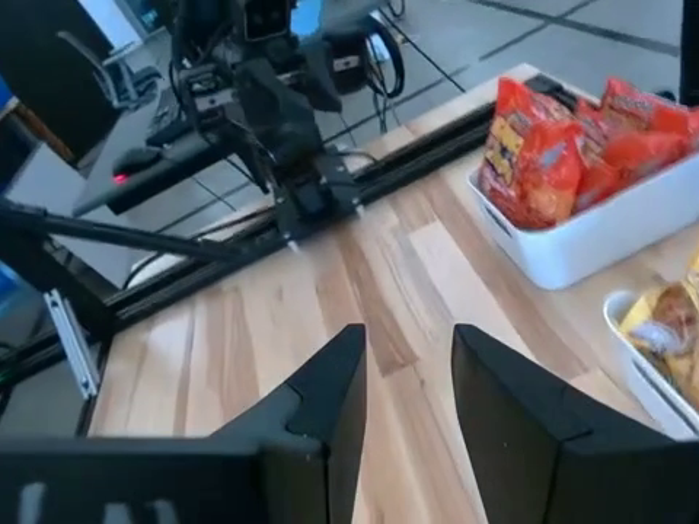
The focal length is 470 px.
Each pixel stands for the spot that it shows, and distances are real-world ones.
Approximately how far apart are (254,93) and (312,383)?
0.403 m

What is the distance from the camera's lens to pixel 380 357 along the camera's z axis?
0.471 meters

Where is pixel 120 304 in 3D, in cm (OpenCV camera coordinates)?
(-36.3, 6.8, 75.4)

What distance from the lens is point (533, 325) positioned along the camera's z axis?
422 millimetres

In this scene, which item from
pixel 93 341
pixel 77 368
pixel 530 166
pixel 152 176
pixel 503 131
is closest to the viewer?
pixel 530 166

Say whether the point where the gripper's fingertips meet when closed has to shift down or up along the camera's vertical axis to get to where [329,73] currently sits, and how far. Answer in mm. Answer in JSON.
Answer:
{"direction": "up", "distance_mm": 196}

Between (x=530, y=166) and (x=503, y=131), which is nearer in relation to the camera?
(x=530, y=166)

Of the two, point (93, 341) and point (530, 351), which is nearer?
point (530, 351)

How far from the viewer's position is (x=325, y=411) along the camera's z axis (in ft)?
0.215

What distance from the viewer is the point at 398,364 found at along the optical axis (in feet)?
1.492

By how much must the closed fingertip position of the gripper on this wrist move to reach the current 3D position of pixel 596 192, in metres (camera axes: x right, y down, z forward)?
(0.199, -0.079, 0.289)

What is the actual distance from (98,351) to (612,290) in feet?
2.254

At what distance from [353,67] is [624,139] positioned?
26.7 cm

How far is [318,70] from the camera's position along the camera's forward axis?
17.38 inches

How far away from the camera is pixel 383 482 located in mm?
375

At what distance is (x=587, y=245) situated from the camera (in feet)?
1.288

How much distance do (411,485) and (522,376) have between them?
32.8cm

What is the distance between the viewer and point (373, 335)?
49.7 centimetres

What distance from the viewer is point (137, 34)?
4161 millimetres

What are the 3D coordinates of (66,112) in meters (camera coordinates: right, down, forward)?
(-2.299, -1.213, 3.878)

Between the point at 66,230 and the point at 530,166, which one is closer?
the point at 530,166

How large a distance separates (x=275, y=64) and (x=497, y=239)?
29.0cm

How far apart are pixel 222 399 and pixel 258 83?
1.094ft

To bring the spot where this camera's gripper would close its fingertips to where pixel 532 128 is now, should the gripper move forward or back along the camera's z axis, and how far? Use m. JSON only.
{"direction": "forward", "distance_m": 0.287}

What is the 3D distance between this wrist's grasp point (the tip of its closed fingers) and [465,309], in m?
0.376

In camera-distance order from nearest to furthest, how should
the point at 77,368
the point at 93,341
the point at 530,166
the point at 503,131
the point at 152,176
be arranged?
the point at 530,166 → the point at 503,131 → the point at 77,368 → the point at 93,341 → the point at 152,176

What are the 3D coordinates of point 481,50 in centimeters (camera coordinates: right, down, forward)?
(90.6, -145.7, 319.5)
